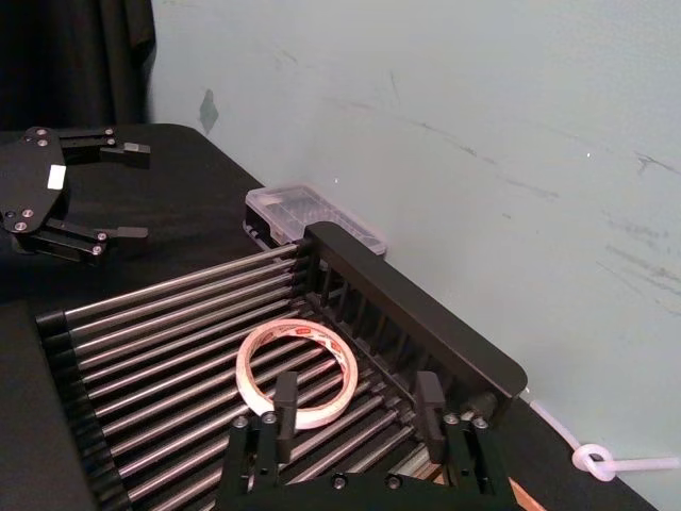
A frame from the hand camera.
Pick the nearer of point 433,16 and point 655,118.
Answer: Point 655,118
Point 162,227 and point 560,447: which is further from the camera?
Answer: Point 162,227
Point 544,137 vs point 447,282: is the first one nearer the camera? Reply YES or NO.
Answer: YES
How far does point 230,412 lie from the point of view of this shot in mm?
Answer: 293 mm
